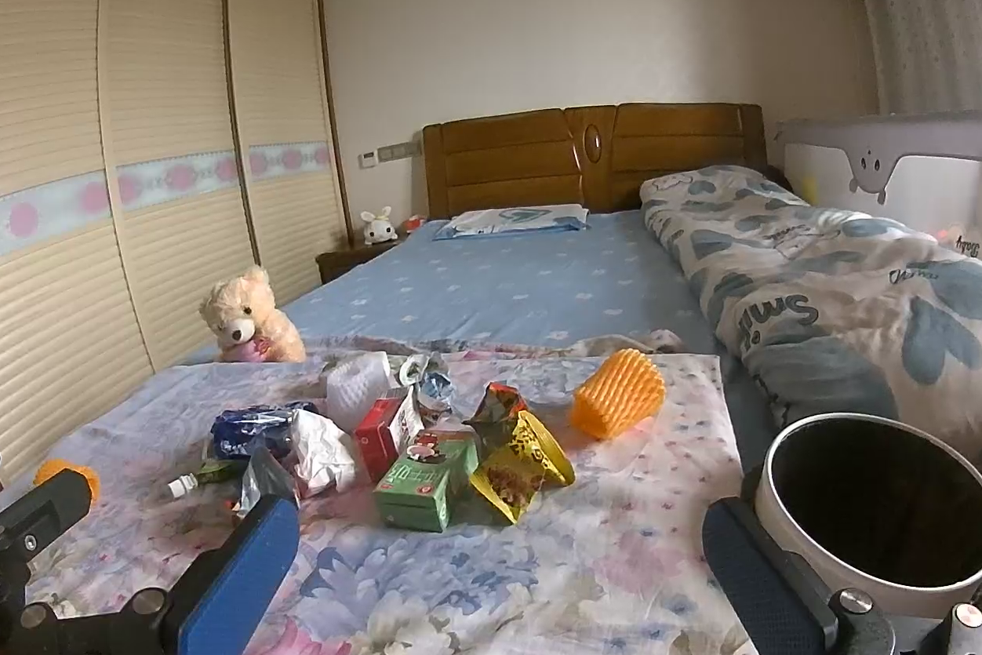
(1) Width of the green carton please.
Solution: 5.3 cm or so.
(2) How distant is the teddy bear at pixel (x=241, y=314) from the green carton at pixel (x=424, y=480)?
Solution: roughly 54.3 cm
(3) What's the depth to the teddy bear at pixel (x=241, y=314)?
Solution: About 70.3 cm from the camera.
